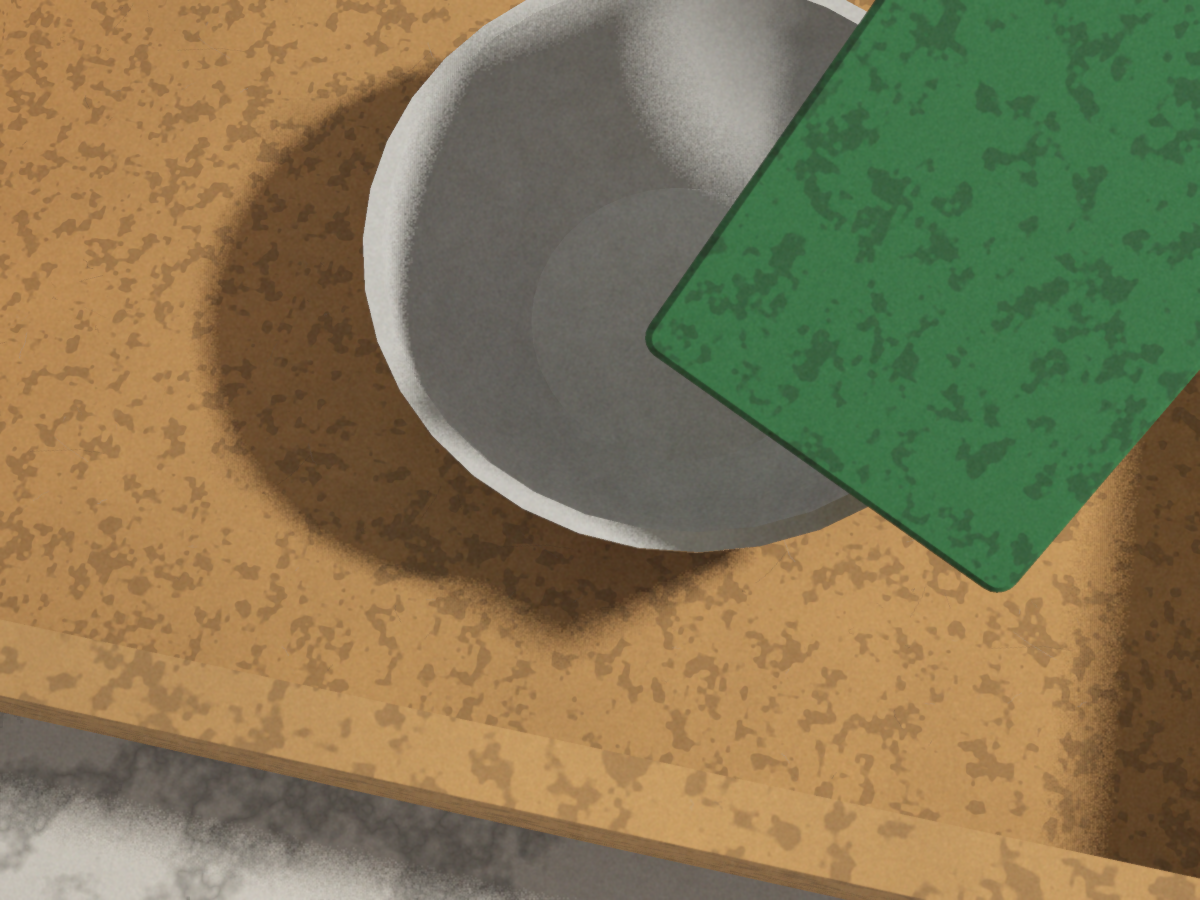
Question: How far from the camera would you say point (1187, 527) is? Answer in a sentence.
Answer: The camera is 22.8 centimeters from point (1187, 527).

Question: nearer the camera? point (308, 294) or point (1107, 448)
Answer in a sentence.
Answer: It's point (1107, 448).

Question: Say the depth of point (195, 606). Tell me briefly.
Answer: 22.6 centimeters, roughly.

Question: What's the distance from my viewpoint to point (604, 553)? Answer in a sentence.
Answer: I'd say 22.8 centimeters.

Question: What distance separates point (691, 120) from the camera? Tell me briefly.
Answer: Approximately 24.1 centimeters.

Question: Could you estimate how far point (607, 781) is from the camera? Answer in a sentence.
Answer: I'd say 14.6 centimeters.

Question: How far apart are point (195, 606) and point (604, 553) in real space, point to point? Tell me briefly.
Answer: Roughly 7.1 centimeters in a straight line.

Question: What distance separates point (607, 781) from point (308, 294)? Answer in a sentence.
Answer: The distance is about 13.1 centimeters.

